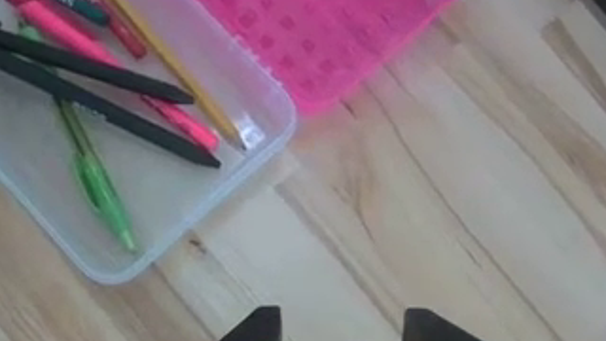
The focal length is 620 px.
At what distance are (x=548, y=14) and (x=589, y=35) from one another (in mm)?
30

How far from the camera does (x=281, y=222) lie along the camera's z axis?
0.336 m

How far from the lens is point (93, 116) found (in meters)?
0.330

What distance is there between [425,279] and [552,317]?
77 mm

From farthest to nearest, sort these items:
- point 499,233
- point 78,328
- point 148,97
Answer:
1. point 499,233
2. point 148,97
3. point 78,328

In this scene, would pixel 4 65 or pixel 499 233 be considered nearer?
pixel 4 65

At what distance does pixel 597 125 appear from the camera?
38.8cm

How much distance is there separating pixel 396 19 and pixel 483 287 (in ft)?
0.545

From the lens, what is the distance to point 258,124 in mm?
339

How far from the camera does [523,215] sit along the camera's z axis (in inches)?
14.25

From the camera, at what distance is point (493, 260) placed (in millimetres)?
351

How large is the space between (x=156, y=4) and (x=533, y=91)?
0.755 feet

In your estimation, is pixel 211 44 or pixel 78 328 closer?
pixel 78 328

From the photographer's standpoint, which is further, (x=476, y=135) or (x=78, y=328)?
(x=476, y=135)

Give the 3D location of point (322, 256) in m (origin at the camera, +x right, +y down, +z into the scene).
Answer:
(0.011, 0.047, 0.334)

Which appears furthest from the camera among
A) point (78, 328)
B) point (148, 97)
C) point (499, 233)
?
point (499, 233)

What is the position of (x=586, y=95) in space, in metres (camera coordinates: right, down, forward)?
(0.176, -0.046, 0.393)

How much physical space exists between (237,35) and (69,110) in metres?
0.103

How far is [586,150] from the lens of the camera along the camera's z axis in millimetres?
382

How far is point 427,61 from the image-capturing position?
1.250ft

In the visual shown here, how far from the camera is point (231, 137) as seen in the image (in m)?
0.336

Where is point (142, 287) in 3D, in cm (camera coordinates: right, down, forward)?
(-8.3, 6.1, 31.3)

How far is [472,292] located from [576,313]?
2.50 inches
